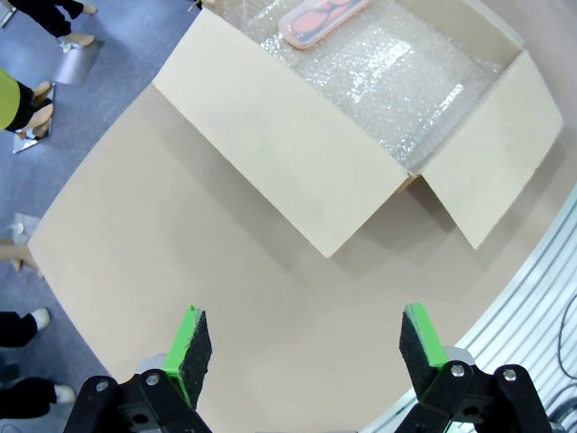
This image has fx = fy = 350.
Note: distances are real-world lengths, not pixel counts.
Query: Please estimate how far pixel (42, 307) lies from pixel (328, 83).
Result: The estimated distance from pixel (328, 83) to pixel (42, 307) is 181.8 centimetres.
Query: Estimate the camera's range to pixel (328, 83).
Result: Pixel (328, 83) sits 46.2 centimetres from the camera.
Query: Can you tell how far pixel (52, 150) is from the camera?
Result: Along the camera's viewing axis, pixel (52, 150) is 153.6 centimetres out.
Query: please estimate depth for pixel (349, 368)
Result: The estimated depth of pixel (349, 368) from the camera is 42.3 centimetres.
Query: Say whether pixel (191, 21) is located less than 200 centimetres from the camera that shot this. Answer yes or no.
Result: Yes
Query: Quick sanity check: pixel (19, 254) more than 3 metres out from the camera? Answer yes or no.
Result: No
